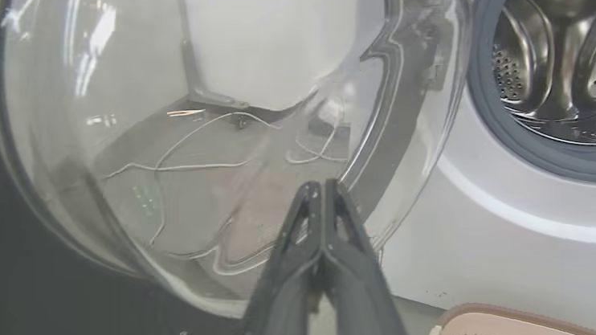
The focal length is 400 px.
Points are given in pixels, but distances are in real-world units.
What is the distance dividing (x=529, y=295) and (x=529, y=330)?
0.273 feet

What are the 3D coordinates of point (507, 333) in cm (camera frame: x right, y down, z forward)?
(28.5, 22.8, 51.1)

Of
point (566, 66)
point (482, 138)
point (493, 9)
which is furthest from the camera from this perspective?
point (566, 66)

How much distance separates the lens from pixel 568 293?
0.536 metres

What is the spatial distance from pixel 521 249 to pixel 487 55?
27.9 cm

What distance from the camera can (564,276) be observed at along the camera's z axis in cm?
52.5

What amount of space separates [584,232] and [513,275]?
0.119 meters

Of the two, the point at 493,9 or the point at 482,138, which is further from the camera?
the point at 482,138

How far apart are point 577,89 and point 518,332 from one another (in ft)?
1.782

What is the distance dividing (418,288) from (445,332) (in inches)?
5.93

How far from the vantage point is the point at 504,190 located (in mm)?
515

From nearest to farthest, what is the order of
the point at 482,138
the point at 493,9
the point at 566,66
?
the point at 493,9 < the point at 482,138 < the point at 566,66

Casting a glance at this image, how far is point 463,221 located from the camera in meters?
0.545

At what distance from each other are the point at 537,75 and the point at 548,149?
0.377 m

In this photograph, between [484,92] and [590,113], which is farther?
[590,113]

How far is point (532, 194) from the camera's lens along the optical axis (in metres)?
0.502

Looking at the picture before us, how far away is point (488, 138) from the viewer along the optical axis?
49.2cm

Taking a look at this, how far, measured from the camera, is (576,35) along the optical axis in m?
0.707

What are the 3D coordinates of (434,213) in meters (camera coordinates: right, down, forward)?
(0.199, 0.067, 0.557)

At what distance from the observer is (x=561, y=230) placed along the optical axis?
1.632 ft

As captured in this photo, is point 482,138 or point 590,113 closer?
point 482,138

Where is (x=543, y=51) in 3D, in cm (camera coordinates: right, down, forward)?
(48.8, -23.1, 74.0)

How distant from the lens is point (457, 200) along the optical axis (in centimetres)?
53.1
